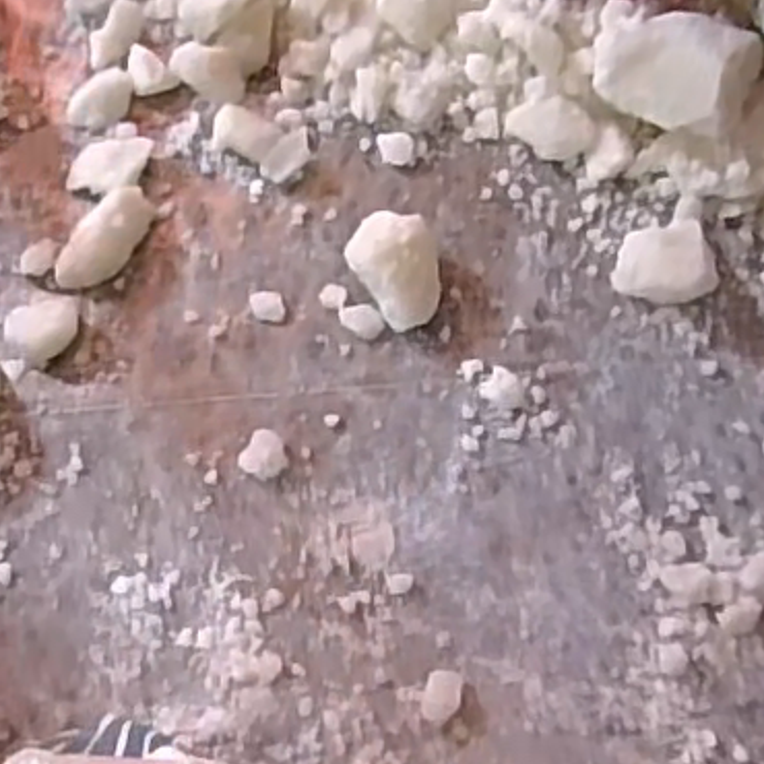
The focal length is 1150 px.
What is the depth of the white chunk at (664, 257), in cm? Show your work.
Edges: (609, 274), (718, 275)
Real span ≈ 11.4 cm
Apparent span = √((718 − 609)² + (275 − 274)²) = 109 px
Distance from the camera = focal length × real span / apparent span = 1150 × 11.4 / 109 = 120.3 cm
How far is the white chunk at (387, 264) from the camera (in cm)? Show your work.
Edges: (394, 211), (394, 332)
Real span ≈ 12.6 cm
Apparent span = 332 − 211 = 121 px
Distance from the camera = focal length × real span / apparent span = 1150 × 12.6 / 121 = 119.8 cm
